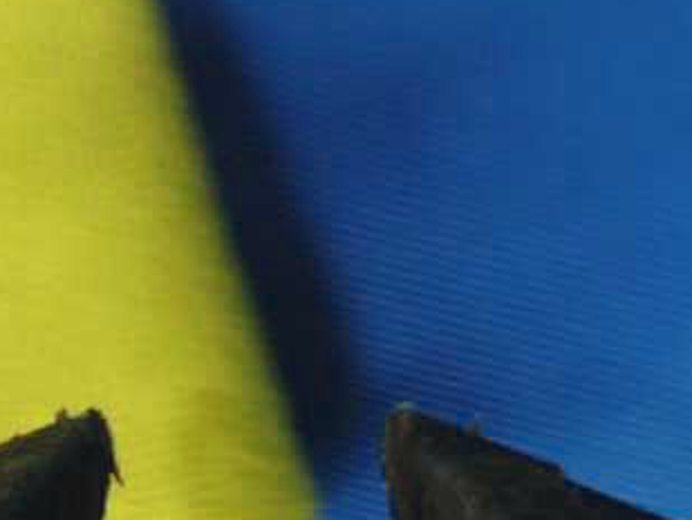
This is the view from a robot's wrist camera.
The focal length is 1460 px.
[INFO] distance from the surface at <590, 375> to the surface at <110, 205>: 7.2cm.
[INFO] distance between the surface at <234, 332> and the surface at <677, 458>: 6.7cm.
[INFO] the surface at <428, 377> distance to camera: 20.9cm.
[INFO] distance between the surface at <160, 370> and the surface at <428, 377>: 3.9cm.
